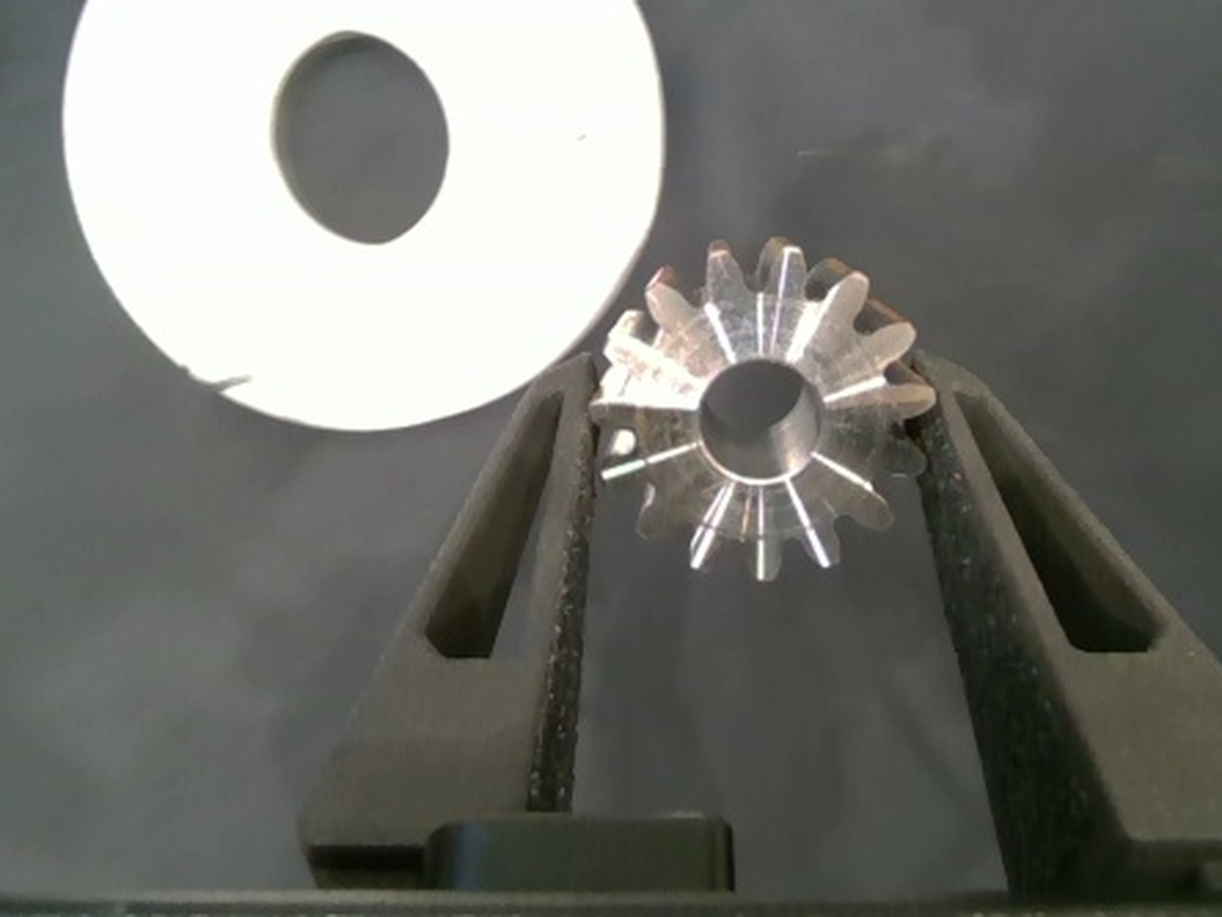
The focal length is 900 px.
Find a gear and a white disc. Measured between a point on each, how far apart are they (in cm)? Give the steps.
Gear: pixel (805, 392), depth ~ 11.2 cm
White disc: pixel (359, 337), depth ~ 21.9 cm
Difference across the image ~ 9.4 cm
Depth difference = 21.9 - 11.2 = 10.7 cm
Distance = sqrt(difference across the image**2 + depth difference**2) = sqrt(9.4**2 + 10.7**2) = 14.2 cm
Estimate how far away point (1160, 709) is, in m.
0.070
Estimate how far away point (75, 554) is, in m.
0.239
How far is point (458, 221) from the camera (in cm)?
21.4
